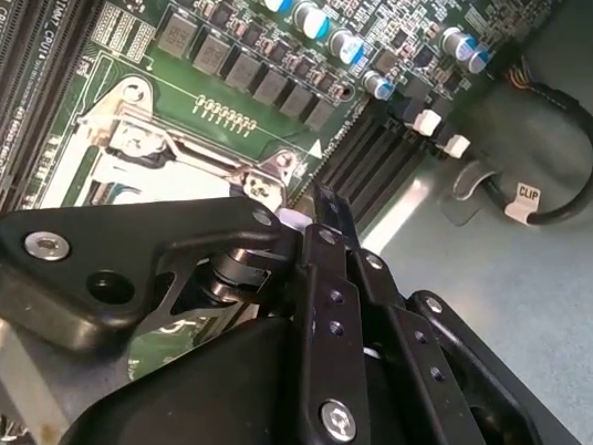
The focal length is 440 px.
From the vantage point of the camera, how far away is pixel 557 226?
0.146m

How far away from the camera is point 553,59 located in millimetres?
155

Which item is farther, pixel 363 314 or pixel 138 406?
pixel 363 314

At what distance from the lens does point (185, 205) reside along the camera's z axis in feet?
0.322

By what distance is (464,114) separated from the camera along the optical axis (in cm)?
17.5

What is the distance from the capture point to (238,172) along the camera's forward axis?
15.1cm

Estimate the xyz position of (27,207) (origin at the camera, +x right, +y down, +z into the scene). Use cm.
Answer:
(-8.4, -0.5, 13.8)

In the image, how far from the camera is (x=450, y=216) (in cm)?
17.9

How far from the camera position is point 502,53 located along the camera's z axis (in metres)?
0.162

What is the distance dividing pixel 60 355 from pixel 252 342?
31 millimetres

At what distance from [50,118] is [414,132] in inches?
4.54

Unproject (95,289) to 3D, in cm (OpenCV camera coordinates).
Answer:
(-3.2, 1.1, 7.0)

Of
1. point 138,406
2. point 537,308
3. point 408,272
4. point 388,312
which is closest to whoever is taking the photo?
point 138,406

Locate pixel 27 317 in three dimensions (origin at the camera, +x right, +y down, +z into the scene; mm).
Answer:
(-40, 14, 65)

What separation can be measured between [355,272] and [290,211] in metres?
0.030

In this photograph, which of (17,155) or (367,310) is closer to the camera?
(367,310)

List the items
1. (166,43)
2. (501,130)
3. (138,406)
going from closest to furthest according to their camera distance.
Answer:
(138,406) → (166,43) → (501,130)

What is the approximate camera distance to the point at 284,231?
118 millimetres

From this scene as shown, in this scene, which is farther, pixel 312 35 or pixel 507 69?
pixel 507 69

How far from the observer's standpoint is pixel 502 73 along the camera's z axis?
0.165 meters

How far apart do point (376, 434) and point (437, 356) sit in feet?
0.076

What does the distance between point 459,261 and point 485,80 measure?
72 mm
